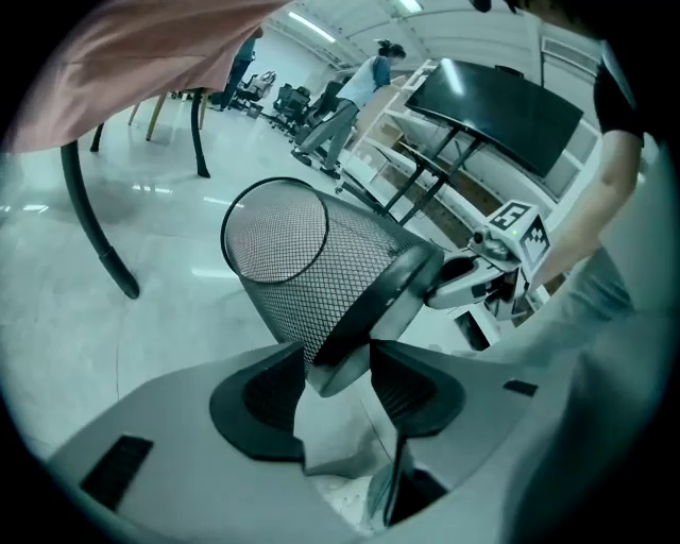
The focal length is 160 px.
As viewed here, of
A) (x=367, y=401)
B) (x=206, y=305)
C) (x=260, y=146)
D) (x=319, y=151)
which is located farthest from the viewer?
(x=319, y=151)

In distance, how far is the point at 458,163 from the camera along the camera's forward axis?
0.872 meters

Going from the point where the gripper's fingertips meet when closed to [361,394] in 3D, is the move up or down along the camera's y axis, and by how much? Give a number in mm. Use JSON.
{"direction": "down", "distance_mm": 223}

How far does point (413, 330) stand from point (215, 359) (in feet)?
1.905

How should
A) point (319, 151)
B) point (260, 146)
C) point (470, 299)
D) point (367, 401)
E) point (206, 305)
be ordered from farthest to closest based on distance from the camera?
point (319, 151), point (260, 146), point (367, 401), point (206, 305), point (470, 299)

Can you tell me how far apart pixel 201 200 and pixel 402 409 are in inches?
23.78

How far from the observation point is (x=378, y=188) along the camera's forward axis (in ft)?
6.989

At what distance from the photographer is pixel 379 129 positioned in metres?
1.491

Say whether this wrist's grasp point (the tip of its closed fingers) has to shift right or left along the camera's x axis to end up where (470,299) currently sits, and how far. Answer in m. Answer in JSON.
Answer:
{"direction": "right", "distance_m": 0.152}

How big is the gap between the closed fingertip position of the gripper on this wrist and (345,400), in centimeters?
26.5

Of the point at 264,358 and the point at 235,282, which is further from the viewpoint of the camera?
the point at 235,282

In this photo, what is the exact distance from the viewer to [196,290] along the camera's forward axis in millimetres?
238

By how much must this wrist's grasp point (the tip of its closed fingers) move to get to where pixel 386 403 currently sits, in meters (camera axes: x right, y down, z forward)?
(0.020, 0.026, -0.035)

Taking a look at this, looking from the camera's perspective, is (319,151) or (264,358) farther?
(319,151)

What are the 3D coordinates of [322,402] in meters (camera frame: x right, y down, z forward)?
(-0.029, 0.249, 0.242)

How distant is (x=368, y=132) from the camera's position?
158.0 cm

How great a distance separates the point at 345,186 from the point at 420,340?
118.5cm

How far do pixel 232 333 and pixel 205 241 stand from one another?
228mm

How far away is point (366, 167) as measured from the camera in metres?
2.282

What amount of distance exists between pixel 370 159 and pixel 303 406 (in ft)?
9.263

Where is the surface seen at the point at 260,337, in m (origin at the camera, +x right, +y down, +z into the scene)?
(-0.140, 0.128, 0.260)

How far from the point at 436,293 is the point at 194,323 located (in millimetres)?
364

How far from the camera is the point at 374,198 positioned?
1.490 m

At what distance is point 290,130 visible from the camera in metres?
2.483

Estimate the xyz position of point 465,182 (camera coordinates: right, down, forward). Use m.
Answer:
(1.325, -0.881, 1.289)

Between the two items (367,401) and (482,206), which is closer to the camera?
(367,401)

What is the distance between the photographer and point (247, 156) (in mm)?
785
